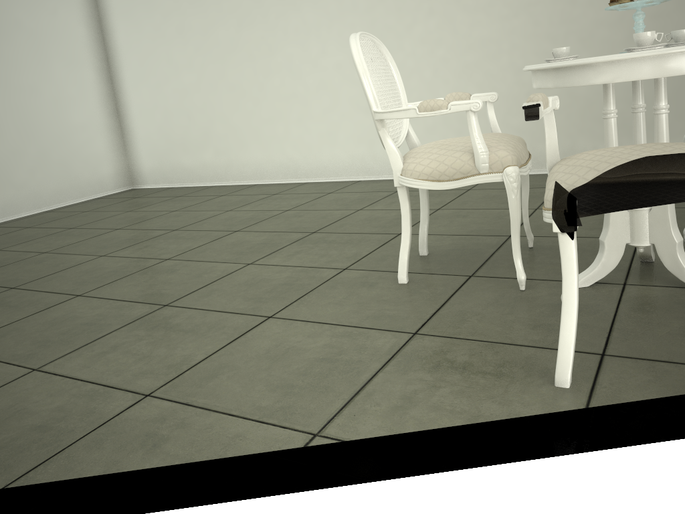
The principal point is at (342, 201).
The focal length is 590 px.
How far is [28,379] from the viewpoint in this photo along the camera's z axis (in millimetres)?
2026

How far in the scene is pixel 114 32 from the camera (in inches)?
260

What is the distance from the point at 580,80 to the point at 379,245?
4.95 feet

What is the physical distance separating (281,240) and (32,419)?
1.90m

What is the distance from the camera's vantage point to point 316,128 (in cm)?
554

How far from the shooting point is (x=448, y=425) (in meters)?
1.44

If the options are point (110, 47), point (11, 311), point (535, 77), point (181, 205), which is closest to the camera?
point (535, 77)

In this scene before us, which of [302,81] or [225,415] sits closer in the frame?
[225,415]

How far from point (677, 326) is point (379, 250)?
4.91 feet

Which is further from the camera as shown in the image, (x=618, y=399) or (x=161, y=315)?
(x=161, y=315)

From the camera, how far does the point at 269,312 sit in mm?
2355

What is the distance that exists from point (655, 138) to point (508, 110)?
2623 mm

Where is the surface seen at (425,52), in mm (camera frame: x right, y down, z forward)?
(677, -1217, 4839)

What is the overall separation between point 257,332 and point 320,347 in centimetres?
31

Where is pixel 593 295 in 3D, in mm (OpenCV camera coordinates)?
(895, 337, 2109)

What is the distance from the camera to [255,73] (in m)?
5.76

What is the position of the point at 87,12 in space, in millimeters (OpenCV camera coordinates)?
(-2831, -2093, 6552)

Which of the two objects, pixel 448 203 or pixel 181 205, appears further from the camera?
pixel 181 205

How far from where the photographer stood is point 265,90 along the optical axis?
18.8 feet

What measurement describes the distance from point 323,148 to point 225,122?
1.20m

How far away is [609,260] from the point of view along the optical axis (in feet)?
7.13

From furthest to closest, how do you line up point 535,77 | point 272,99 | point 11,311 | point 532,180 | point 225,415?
point 272,99, point 532,180, point 11,311, point 535,77, point 225,415

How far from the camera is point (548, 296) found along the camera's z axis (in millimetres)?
2157
